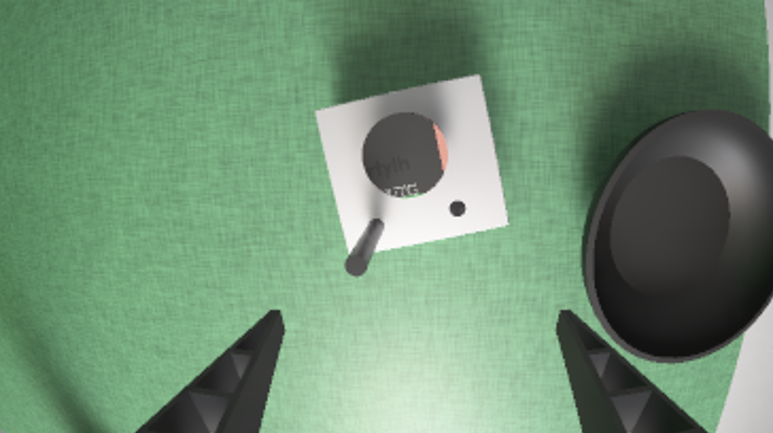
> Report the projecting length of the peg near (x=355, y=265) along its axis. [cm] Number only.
5
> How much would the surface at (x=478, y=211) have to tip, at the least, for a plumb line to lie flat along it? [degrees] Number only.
90
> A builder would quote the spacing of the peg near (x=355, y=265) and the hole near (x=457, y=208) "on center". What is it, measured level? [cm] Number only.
4
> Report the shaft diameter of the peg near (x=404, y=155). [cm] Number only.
3
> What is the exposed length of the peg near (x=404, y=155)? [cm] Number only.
2
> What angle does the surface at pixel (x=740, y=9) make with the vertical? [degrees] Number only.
90
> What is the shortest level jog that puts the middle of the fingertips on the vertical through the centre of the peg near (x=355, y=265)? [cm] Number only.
2
